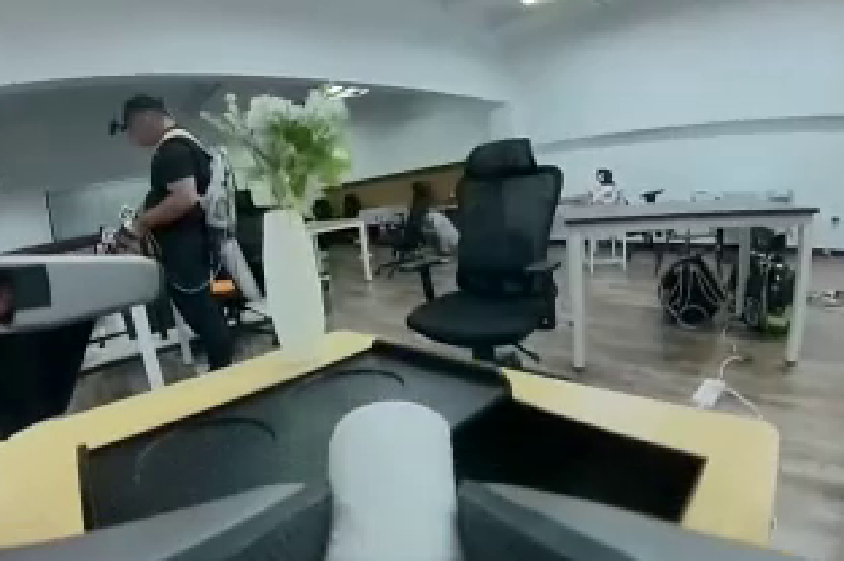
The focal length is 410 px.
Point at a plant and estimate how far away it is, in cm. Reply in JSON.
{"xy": [289, 144], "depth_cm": 45.7}
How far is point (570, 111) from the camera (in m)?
4.649
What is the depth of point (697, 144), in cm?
373.0
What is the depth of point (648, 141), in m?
4.121
